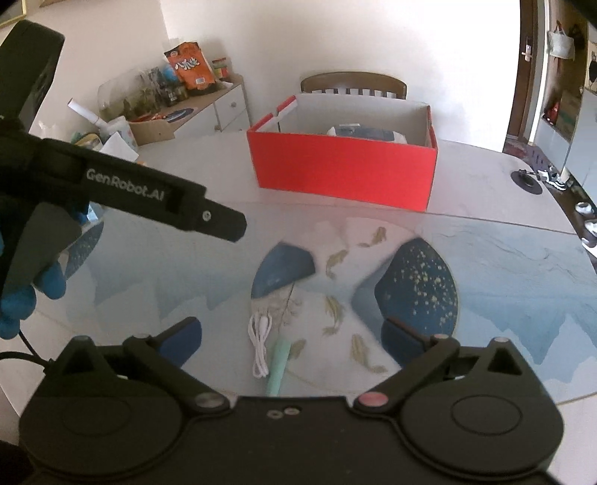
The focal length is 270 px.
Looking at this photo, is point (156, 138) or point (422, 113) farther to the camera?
point (156, 138)

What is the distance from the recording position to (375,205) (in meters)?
0.405

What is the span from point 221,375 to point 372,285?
0.191 metres

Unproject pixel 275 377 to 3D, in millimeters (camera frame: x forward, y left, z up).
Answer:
(245, 16, -116)

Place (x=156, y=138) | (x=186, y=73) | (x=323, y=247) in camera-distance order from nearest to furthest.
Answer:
(x=323, y=247) → (x=156, y=138) → (x=186, y=73)

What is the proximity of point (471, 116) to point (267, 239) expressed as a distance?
120.6 centimetres

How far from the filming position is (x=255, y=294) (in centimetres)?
32.1

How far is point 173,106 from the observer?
3.171 ft

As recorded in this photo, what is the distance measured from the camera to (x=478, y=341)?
24.0 cm

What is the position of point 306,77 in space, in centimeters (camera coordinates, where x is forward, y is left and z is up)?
(106.0, -6.0, 78.9)

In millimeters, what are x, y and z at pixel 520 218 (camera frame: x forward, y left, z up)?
(351, -387, 62)

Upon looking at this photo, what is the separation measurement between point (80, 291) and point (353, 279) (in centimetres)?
42.5

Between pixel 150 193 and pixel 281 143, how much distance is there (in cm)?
31.6

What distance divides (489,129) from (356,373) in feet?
4.408

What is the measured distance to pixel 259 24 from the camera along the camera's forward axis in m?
0.888

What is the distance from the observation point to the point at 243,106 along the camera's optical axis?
1165 millimetres

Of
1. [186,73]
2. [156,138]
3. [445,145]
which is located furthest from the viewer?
[186,73]

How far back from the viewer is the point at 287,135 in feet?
1.210

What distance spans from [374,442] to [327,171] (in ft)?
1.268

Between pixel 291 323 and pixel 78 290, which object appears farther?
pixel 78 290

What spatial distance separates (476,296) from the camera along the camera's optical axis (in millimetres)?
276

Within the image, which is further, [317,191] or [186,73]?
[186,73]

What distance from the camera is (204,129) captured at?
894 millimetres
